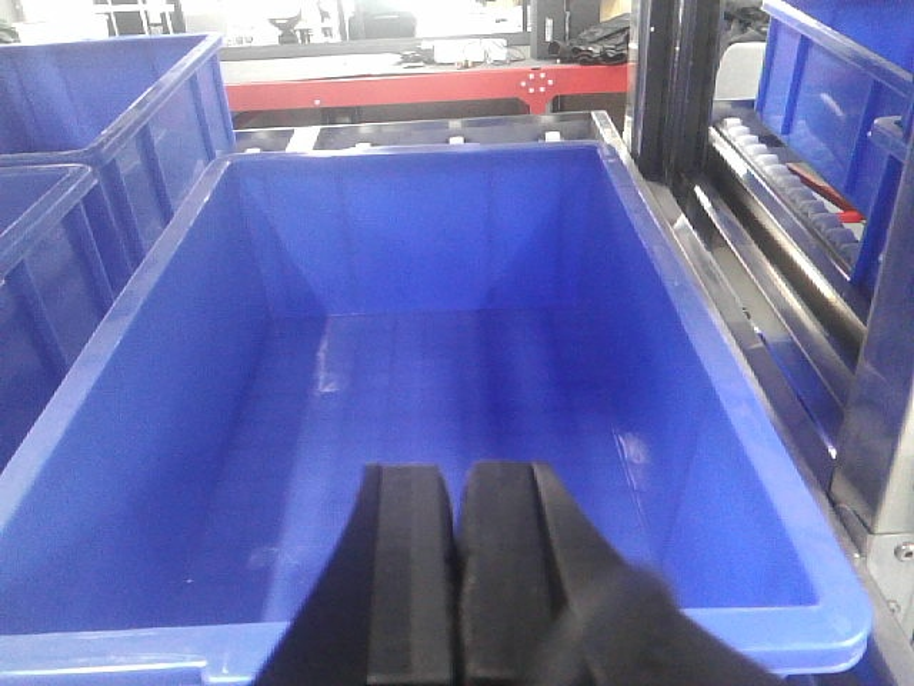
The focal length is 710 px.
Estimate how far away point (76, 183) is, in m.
0.612
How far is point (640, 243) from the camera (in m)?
0.484
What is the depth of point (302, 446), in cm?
56.5
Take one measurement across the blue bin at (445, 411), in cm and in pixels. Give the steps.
Physical span ~ 35.0 cm
Edge pixels: (39, 419), (761, 406)
Span in the image = sqrt((761 - 39)**2 + (419 - 406)**2) = 722 px
